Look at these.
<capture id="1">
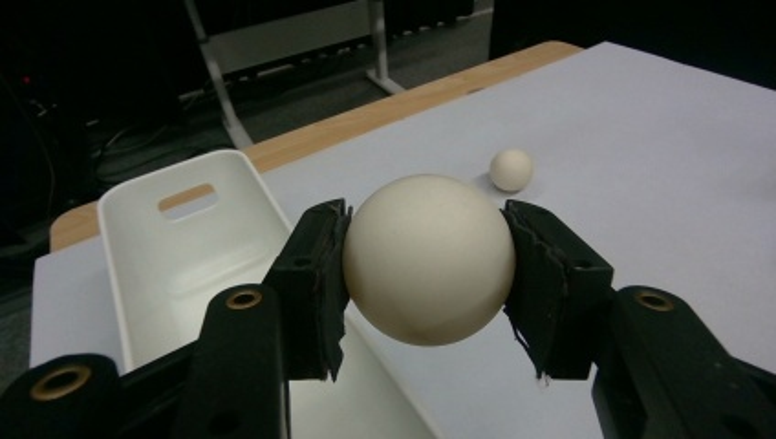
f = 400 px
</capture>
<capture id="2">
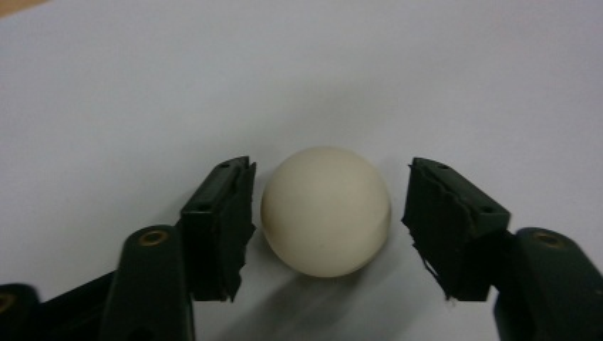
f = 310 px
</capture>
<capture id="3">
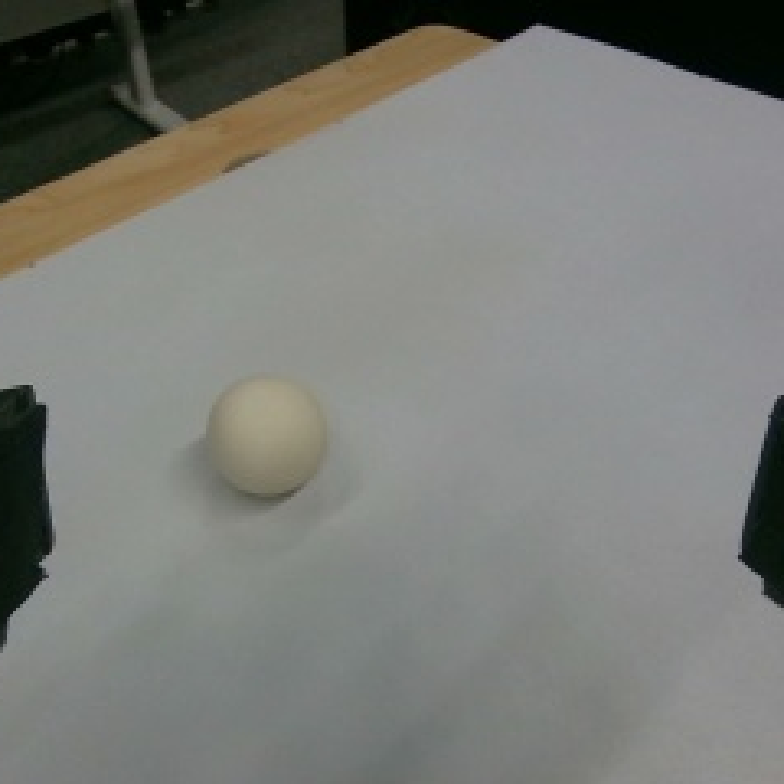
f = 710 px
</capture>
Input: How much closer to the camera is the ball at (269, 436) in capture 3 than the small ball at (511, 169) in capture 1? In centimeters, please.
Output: 13.9 cm
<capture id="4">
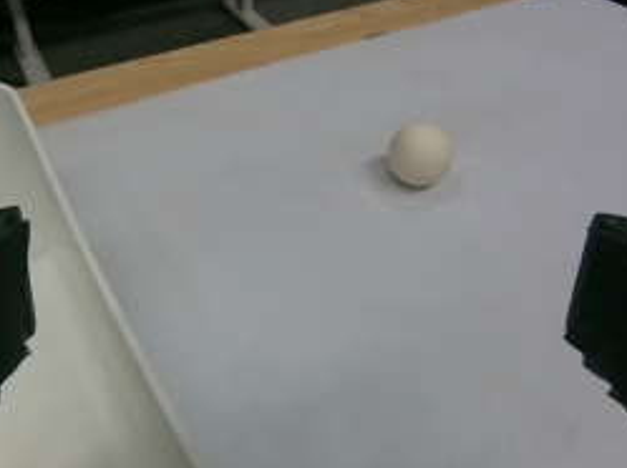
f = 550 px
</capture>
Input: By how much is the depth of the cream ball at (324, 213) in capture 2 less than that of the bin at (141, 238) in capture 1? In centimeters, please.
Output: 20.8 cm
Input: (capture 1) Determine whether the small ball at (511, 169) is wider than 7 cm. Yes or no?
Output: No
